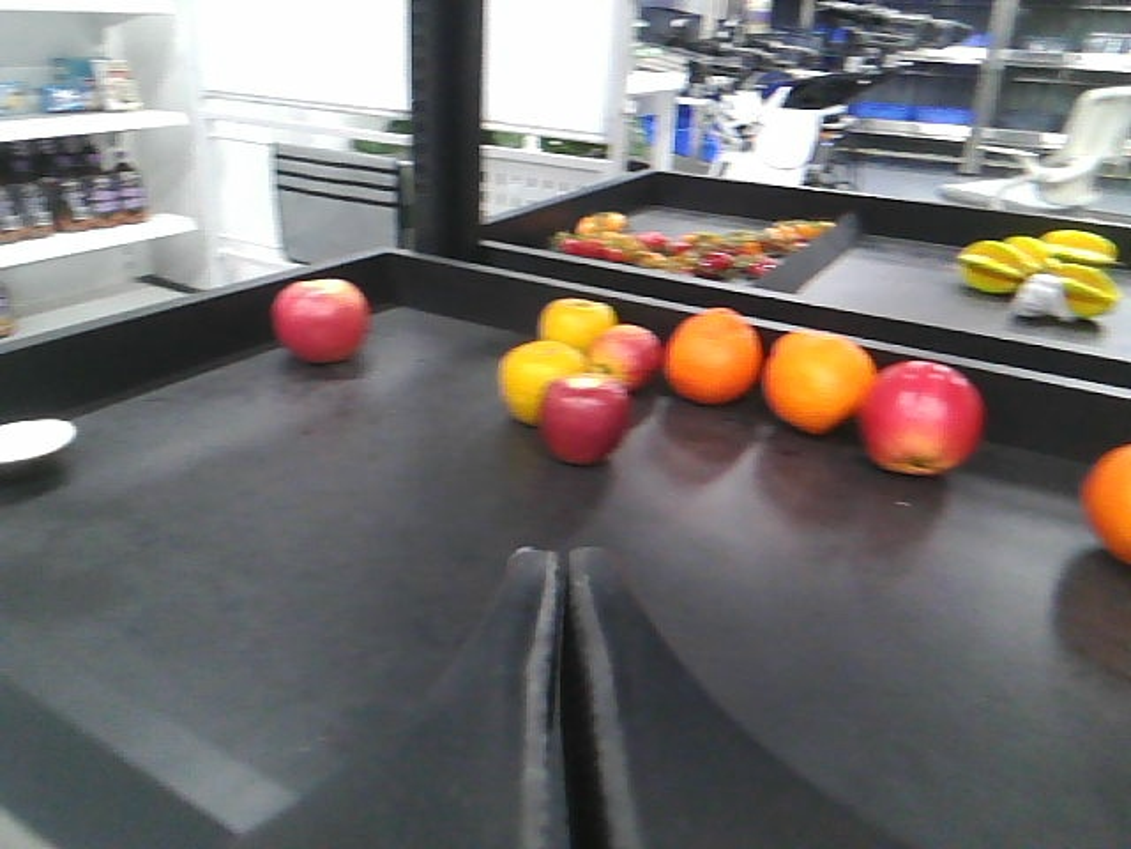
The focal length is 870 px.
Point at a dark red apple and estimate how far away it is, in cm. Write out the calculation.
Position in the image: (626, 352)
Edges: (599, 336), (656, 371)
Apparent span = sqrt((656 - 599)^2 + (371 - 336)^2) = 67 px
Real span: about 6.9 cm
Distance = focal length * real span / apparent span = 870 * 6.9 / 67 = 89.6 cm
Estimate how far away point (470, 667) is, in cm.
8.7
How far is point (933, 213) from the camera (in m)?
1.569
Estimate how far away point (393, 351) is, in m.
0.997
